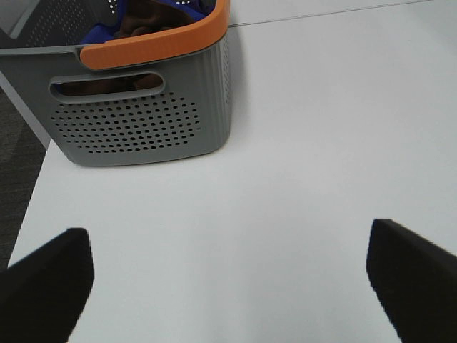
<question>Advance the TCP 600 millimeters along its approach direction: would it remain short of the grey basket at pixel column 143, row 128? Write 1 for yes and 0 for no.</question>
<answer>0</answer>
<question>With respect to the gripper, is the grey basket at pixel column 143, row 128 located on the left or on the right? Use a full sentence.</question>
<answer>Relative to the end effector, the grey basket at pixel column 143, row 128 falls on the left.</answer>
